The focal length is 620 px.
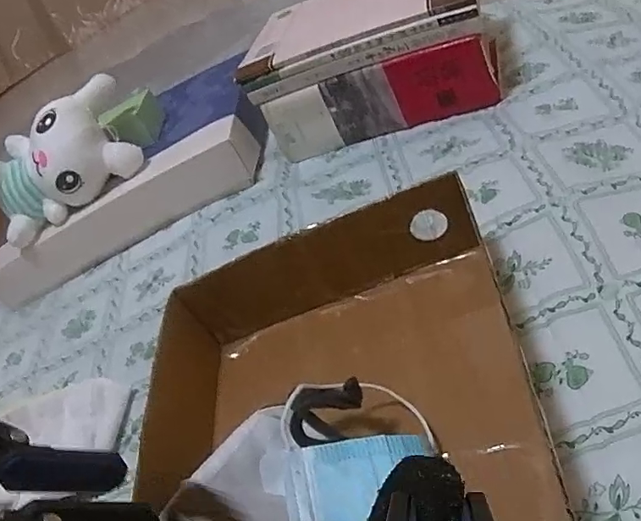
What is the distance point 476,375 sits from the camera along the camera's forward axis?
1.135ft

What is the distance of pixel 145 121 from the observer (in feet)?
2.284

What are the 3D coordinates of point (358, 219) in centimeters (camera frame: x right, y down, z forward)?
(2.4, -2.6, 40.6)

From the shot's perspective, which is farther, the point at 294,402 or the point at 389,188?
the point at 389,188

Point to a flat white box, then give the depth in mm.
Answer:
(134, 195), 633 mm

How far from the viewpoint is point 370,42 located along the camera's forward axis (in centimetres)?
54.5

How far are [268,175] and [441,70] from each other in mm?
196

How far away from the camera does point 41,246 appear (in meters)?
0.661

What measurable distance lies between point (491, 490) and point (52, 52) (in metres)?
2.283

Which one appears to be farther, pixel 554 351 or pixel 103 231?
pixel 103 231

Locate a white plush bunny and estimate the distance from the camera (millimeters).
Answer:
(53, 161), 625 millimeters

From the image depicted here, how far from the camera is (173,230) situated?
0.637 m

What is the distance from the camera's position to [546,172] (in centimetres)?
44.5

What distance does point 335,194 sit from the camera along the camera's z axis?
1.784ft

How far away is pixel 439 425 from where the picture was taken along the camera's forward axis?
0.333 metres

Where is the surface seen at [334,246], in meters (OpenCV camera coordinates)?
(0.009, -0.009, 0.418)

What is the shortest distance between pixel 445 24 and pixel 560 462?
0.386 meters

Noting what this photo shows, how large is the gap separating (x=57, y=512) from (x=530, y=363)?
25.6cm

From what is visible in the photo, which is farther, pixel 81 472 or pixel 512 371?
pixel 512 371
